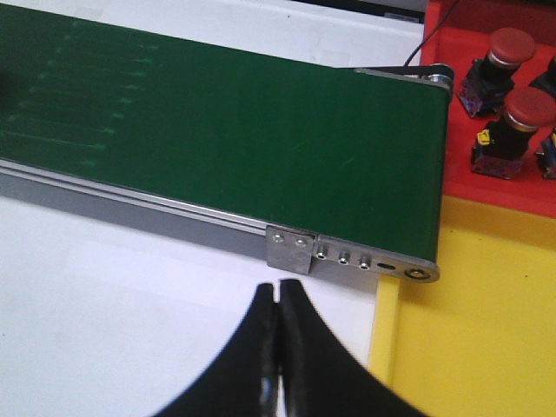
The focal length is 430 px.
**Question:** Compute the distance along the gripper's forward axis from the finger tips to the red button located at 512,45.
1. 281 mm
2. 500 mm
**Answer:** 1. 281 mm

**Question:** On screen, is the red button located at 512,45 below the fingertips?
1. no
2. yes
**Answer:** 1. no

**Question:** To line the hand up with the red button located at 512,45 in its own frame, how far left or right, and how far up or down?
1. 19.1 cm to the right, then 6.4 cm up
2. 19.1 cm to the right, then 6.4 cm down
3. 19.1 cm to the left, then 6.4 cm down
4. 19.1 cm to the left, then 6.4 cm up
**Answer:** 1. 19.1 cm to the right, then 6.4 cm up

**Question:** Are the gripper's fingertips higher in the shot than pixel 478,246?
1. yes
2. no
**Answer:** 2. no

